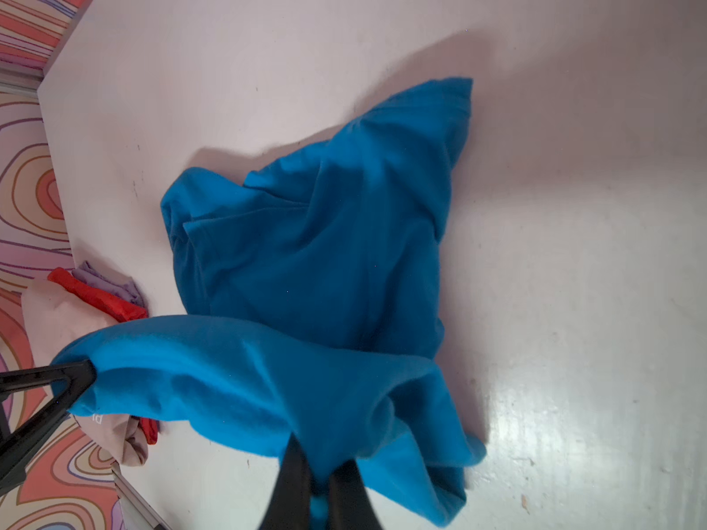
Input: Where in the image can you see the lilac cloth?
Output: 111,285
